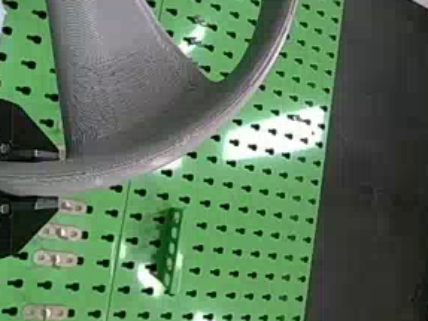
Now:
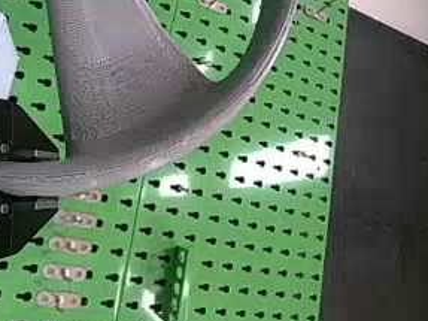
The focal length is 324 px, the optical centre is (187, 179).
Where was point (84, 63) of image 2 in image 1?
moved
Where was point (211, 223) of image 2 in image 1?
[205, 185]
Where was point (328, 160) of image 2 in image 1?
[323, 125]
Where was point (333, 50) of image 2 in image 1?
[331, 11]
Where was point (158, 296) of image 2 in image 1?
[154, 256]
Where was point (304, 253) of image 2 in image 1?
[297, 216]
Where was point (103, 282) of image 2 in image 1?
[99, 243]
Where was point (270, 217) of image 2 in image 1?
[264, 180]
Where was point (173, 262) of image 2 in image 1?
[168, 223]
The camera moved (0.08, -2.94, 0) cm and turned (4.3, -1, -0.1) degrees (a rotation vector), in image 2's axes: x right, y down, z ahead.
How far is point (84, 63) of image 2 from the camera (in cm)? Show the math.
In image 1: it moved, so can't triangulate
Depth by eye ≈ 14.2 cm
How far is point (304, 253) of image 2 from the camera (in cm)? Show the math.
In image 1: (297, 216)
Lens distortion: small
With the camera's turn undone = (297, 216) rotated by (-4.3, 1, 0.1) degrees = (305, 241)
Disparity in y = 241 − 253 = -12 px
Pixels from centre = 241 − 179 = 62 px
Depth = (focal length × move down − pixels from centre × move ahead) ÷ disparity = (324 × (-2.94) − 62 × 0) ÷ (-12) = (-952.56 − 0) ÷ (-12) = -952.56 ÷ (-12) = 79.4 cm
